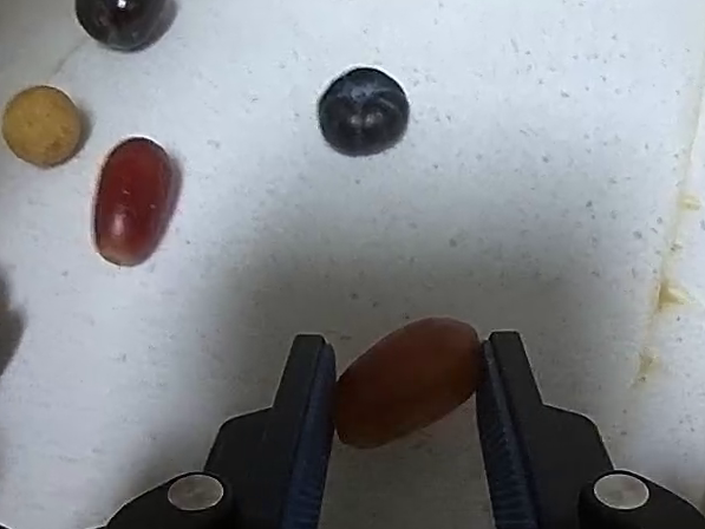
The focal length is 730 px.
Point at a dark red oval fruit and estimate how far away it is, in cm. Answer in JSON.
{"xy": [410, 380], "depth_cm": 11.8}
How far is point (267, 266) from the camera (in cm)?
15.9
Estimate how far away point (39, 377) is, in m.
0.145
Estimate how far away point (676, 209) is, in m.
0.157
